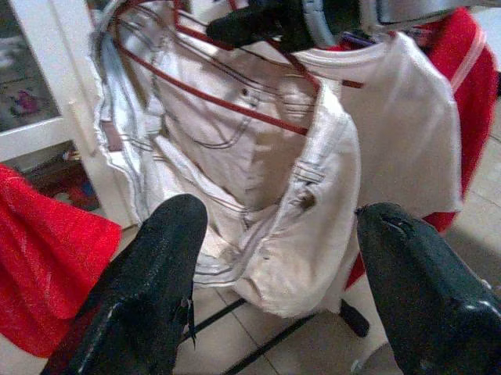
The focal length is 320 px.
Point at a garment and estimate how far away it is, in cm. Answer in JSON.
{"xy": [240, 163], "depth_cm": 40.3}
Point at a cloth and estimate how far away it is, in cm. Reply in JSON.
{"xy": [58, 246], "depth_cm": 19.1}
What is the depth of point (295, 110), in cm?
32.7
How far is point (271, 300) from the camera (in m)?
0.41
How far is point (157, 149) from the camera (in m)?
0.45
